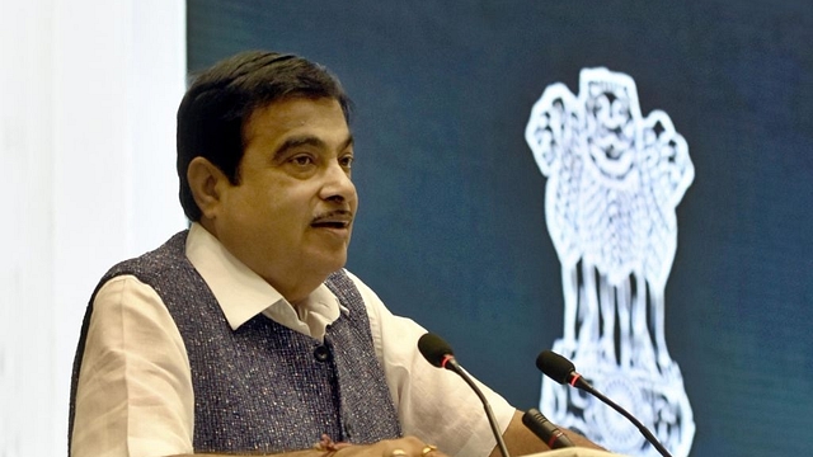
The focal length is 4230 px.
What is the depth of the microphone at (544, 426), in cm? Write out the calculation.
Opposite edges: (526, 410), (567, 447)
Physical size across the line of sight ≈ 5.2 cm
Size in the image = √((567 - 526)² + (447 - 410)²) = 55 px
Depth = focal length · physical size / size in the image = 4230 · 5.2 / 55 = 399.9 cm
